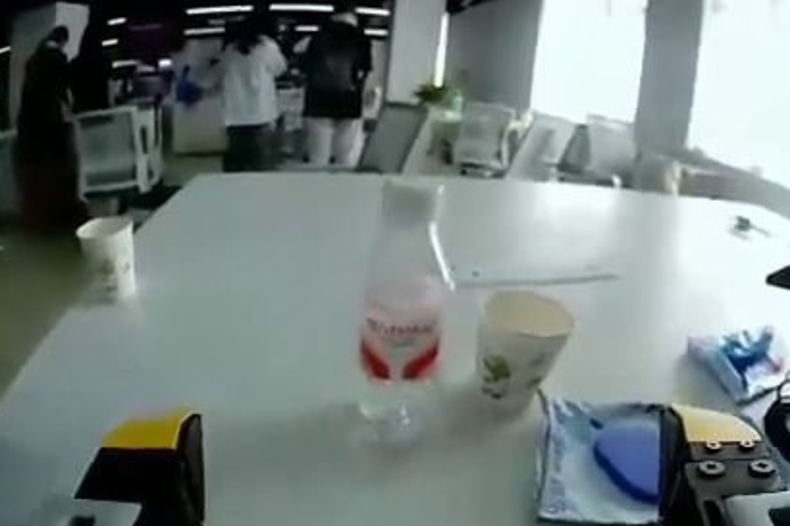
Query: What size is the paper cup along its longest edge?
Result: 89 mm
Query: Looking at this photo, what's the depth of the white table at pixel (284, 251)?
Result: 542 mm
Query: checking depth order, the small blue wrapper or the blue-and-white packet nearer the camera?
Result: the blue-and-white packet
